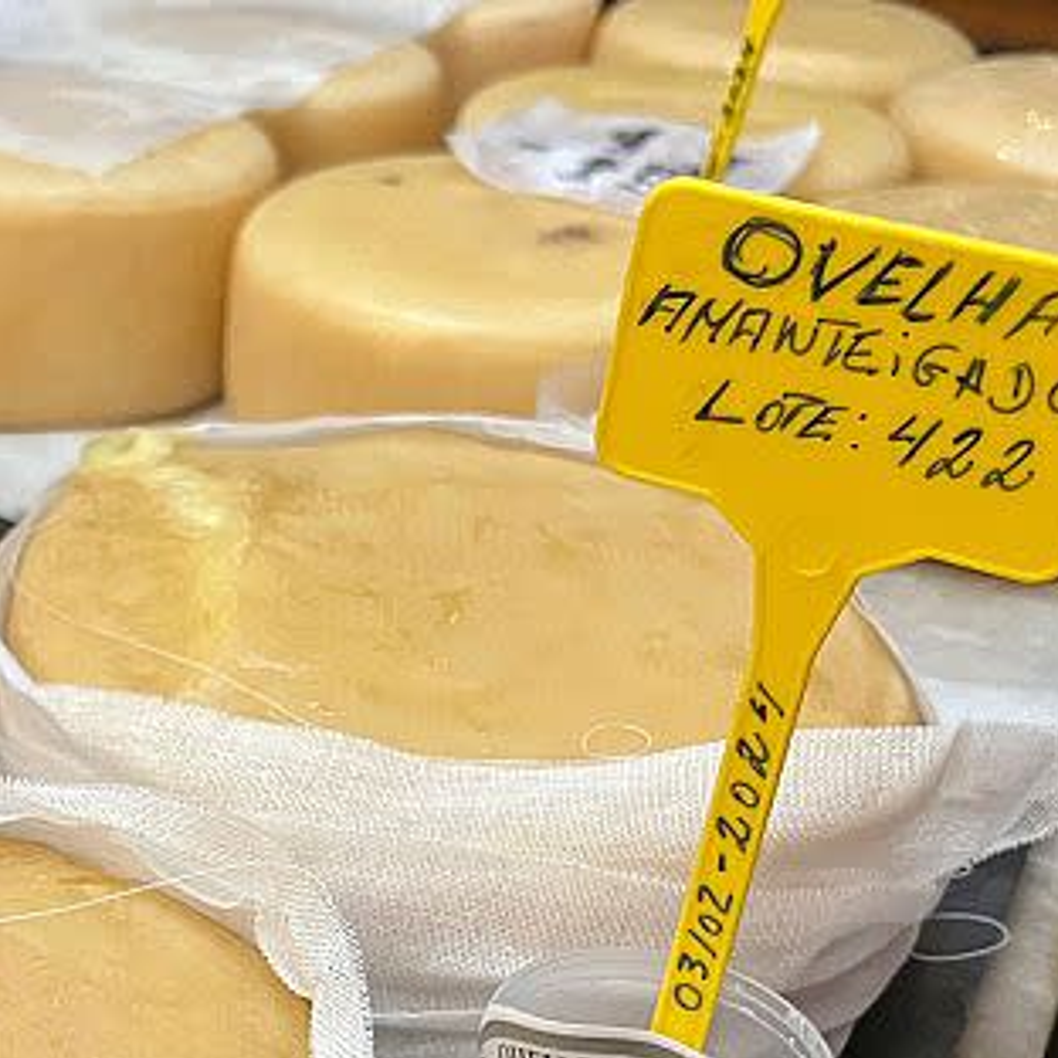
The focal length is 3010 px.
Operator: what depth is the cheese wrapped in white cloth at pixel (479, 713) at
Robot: 50.8 cm
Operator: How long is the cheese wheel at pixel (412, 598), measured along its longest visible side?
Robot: 15.9 cm
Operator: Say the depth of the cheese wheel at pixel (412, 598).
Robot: 54.1 cm
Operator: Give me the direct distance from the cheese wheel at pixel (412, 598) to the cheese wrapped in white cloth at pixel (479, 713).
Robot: 4.0 cm
